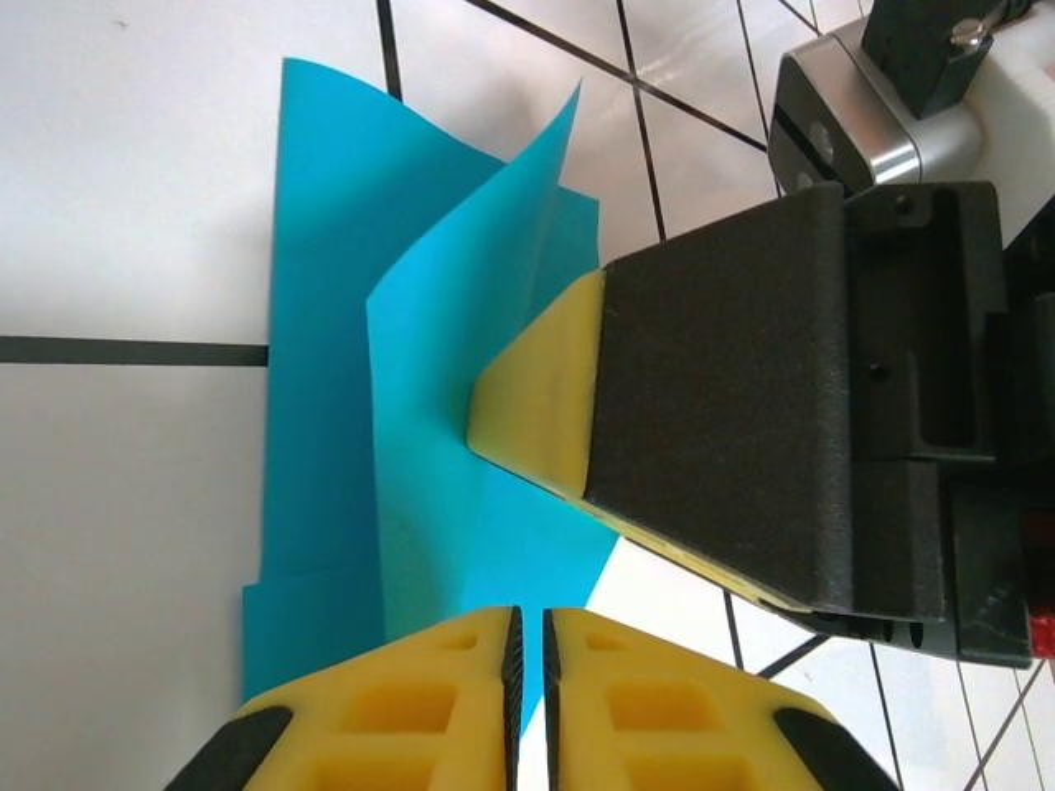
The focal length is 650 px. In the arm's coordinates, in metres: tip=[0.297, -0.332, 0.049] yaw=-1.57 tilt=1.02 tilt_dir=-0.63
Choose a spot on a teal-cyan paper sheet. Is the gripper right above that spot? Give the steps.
Teal-cyan paper sheet: pixel (371, 564)
Spot straight below the gripper: (386, 627)
Error right in the image ≈ -0.004 m
Error up in the image ≈ 0.011 m
Image right, in the arm's axes = (cos(yaw), sin(yaw)) = (cos(-1.57), sin(-1.57)) = (0.001, -1.000)
Image up, in the arm's axes = (-sin(yaw), cos(yaw)) = (1.000, 0.001)
Move = error right × image right + error up × image up = -0.004 × (0.001, -1.000) + 0.011 × (1.000, 0.001) = (0.011, 0.004) m
Target = tip + move = (0.297, -0.332) + (0.011, 0.004) = (0.308, -0.328) m
Distance to move = √(0.011² + 0.004²) = 0.012 m
Lined up (within 0.02 m)? 0.012 < 0.02, so yes
